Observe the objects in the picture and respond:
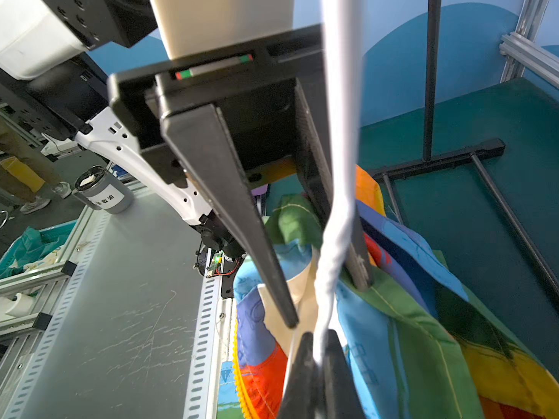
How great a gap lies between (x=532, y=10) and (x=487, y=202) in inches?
17.99

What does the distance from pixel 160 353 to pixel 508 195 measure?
722mm

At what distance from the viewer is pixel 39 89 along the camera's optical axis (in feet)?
1.033

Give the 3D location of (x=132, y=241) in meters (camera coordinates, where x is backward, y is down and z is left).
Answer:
(-0.750, 0.078, 0.385)

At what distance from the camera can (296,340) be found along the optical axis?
4.44 inches

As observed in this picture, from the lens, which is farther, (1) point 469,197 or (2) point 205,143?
(1) point 469,197

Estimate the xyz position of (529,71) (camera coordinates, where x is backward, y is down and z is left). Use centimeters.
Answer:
(-56.3, -32.8, -63.5)

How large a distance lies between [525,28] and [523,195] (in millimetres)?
419

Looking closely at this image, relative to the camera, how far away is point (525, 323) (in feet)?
1.082

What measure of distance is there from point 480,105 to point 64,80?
0.813 metres

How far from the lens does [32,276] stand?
76.3 cm

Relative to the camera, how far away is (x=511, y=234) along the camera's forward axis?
40.1 cm

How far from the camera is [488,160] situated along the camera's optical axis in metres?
0.494

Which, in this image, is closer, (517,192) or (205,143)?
(205,143)

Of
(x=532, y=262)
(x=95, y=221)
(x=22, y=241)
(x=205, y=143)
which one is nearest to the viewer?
(x=205, y=143)

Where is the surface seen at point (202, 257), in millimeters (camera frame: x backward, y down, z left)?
(-616, 100, 170)

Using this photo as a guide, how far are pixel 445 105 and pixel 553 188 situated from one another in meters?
0.321

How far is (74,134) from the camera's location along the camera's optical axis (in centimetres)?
35.2

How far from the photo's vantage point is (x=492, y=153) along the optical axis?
0.494 m

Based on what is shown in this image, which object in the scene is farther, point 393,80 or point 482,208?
point 393,80

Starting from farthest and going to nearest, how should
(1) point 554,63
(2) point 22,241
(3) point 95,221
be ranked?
1. (2) point 22,241
2. (3) point 95,221
3. (1) point 554,63

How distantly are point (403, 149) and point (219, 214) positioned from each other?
0.616 meters

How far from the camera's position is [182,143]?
0.337ft
